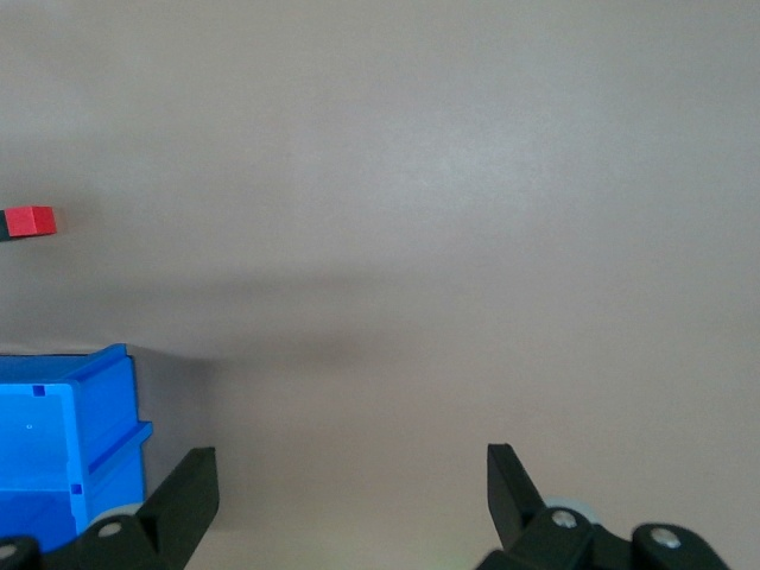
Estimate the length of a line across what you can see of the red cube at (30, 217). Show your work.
Actual span ≈ 3.5 cm
Edge pixels: (29, 207), (32, 235)
Span in the image = sqrt((32 - 29)^2 + (235 - 207)^2) = 28 px
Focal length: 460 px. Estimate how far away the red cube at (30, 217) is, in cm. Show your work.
Depth = focal length * actual span / span in the image = 460 * 3.5 / 28 = 57.5 cm
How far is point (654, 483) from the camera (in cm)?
64.6
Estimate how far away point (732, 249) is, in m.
0.587
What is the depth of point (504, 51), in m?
0.556
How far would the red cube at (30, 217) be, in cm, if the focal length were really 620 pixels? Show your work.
Depth = focal length * actual span / span in the image = 620 * 3.5 / 28 = 77.5 cm
